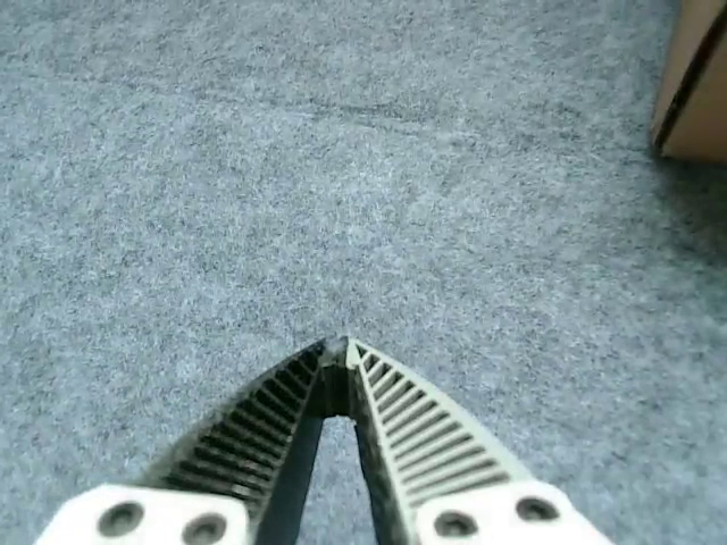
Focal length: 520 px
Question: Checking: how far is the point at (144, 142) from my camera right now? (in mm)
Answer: 270

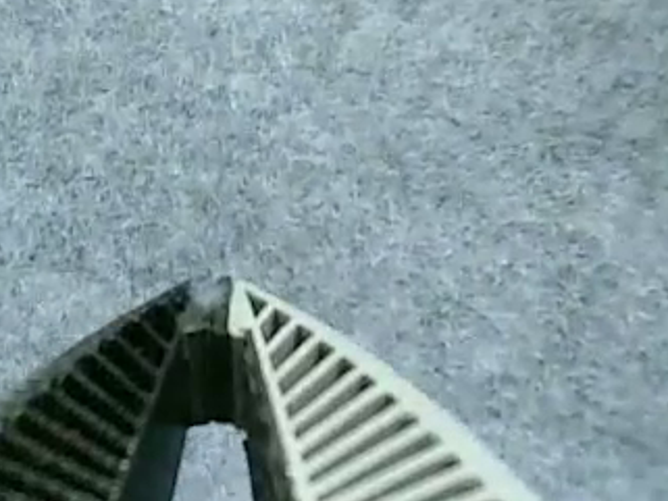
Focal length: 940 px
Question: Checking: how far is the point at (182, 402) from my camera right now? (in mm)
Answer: 116

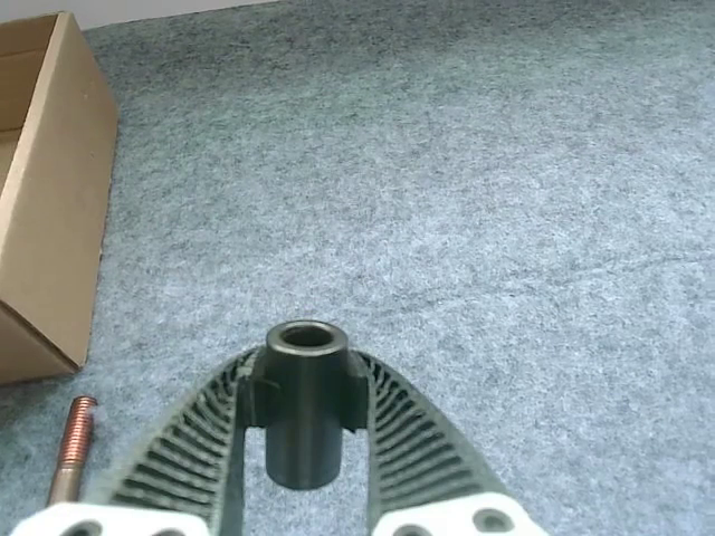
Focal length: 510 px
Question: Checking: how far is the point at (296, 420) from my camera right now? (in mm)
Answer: 113

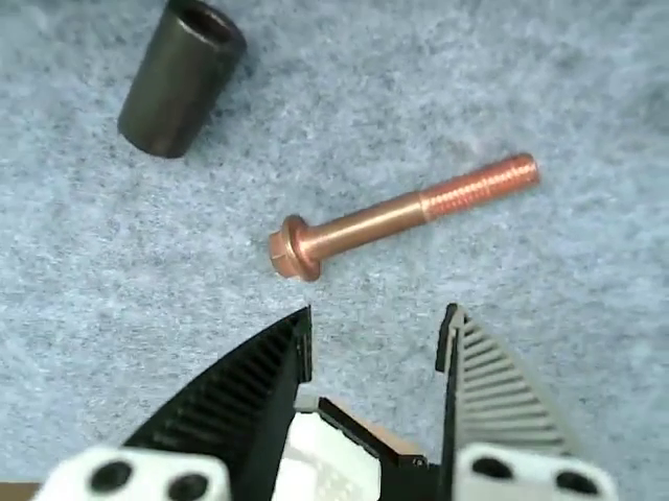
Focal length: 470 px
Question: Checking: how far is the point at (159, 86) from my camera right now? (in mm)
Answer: 109

